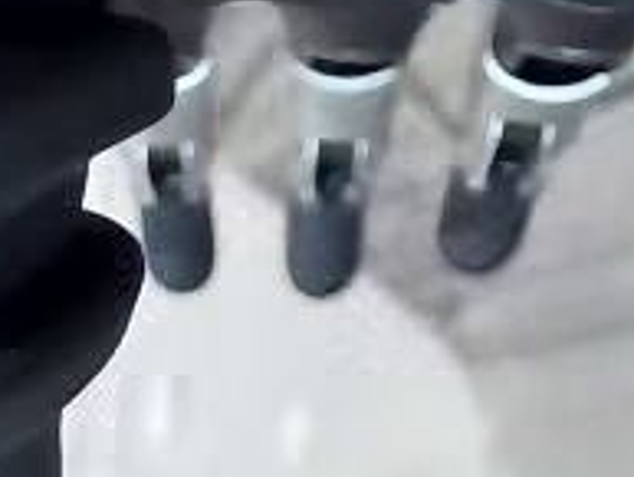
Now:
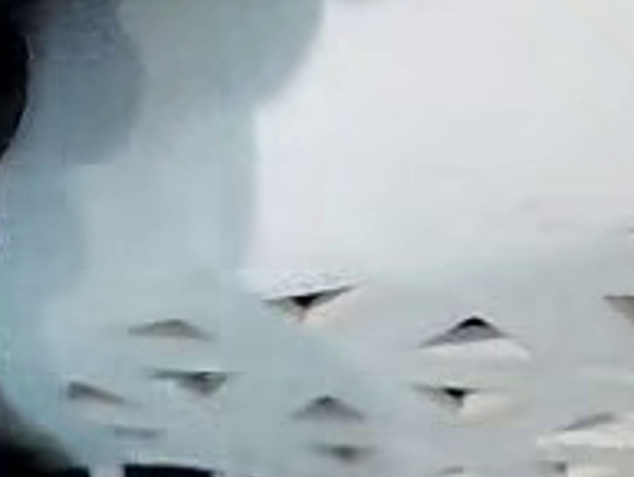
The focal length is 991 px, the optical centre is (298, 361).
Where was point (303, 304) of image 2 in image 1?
out of view
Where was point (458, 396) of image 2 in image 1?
out of view
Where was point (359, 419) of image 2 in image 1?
out of view
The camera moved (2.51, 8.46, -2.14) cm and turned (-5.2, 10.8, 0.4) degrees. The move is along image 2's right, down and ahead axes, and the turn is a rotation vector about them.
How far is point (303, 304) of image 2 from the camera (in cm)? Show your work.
Match in image 1: out of view, so can't triangulate
Depth by eye: about 8.4 cm
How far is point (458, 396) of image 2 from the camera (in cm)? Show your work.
Match in image 1: out of view, so can't triangulate
Depth by eye: about 9.8 cm
